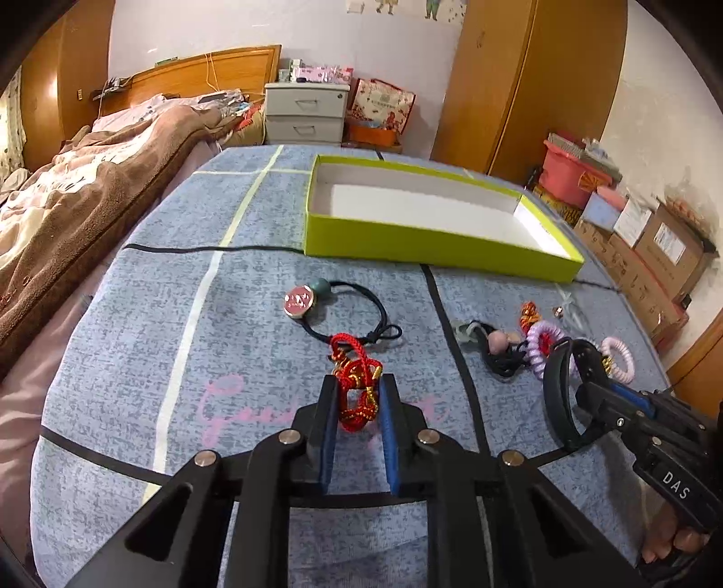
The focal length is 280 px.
For this image, is the blue-grey bedspread at pixel x=135, y=362 less than 240 millimeters away from the camera? Answer yes or no.
Yes.

For this image, is the green bead at pixel x=321, y=287 less than 200 millimeters away from the camera? Answer yes or no.
Yes.

For this image, is the surface at x=402, y=247 less than 80 millimeters away from the camera? Answer yes or no.
No.

For this image, is the surface at x=460, y=324 less than 330 millimeters away from the camera? Answer yes or no.
Yes.

For this image, is the surface at x=451, y=458 less than 88 millimeters away from the camera? Answer yes or no.
Yes.

For this image, is the surface at x=553, y=507 less than 90 millimeters away from the camera? Answer yes or no.
Yes.

Estimate how far from the lens the surface at x=567, y=306 is. Answer in mm. A rough figure will do.
Around 210 millimeters.

